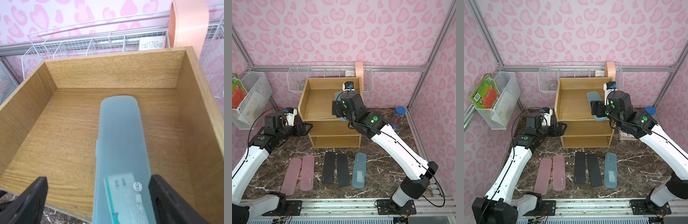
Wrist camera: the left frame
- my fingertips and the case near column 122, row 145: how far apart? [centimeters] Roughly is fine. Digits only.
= 11
